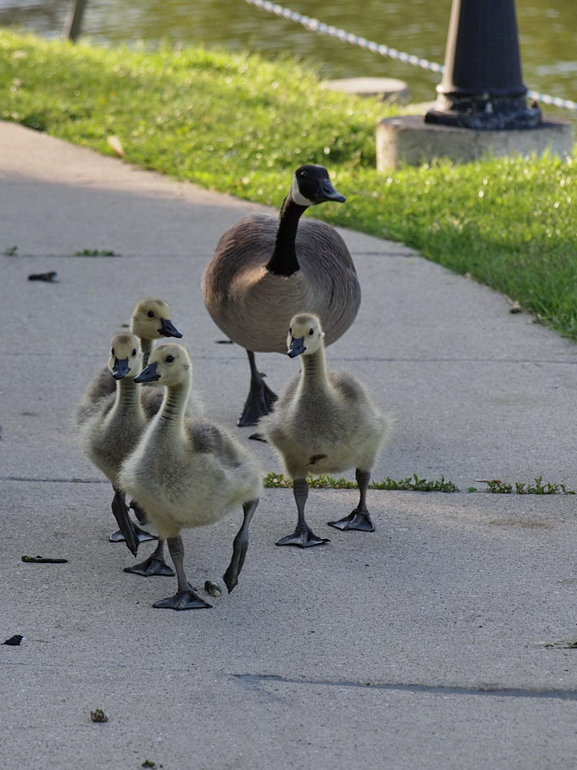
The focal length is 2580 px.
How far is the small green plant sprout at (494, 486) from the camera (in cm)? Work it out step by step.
Edges: (481, 483), (511, 484)
Actual size ≈ 11.9 cm
Size in the image = sqrt((511 - 481)^2 + (484 - 483)^2) = 30 px
Distance from the camera = focal length * actual size / size in the image = 2580 * 11.9 / 30 = 1023.4 cm
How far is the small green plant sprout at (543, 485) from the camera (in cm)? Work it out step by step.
Edges: (515, 492), (574, 492)
Actual size ≈ 23.3 cm
Size in the image = 574 - 515 = 59 px
Distance from the camera = focal length * actual size / size in the image = 2580 * 23.3 / 59 = 1018.9 cm
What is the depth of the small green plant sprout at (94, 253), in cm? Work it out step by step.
Edges: (74, 254), (119, 254)
Actual size ≈ 29.7 cm
Size in the image = 119 - 74 = 45 px
Distance from the camera = focal length * actual size / size in the image = 2580 * 29.7 / 45 = 1702.8 cm
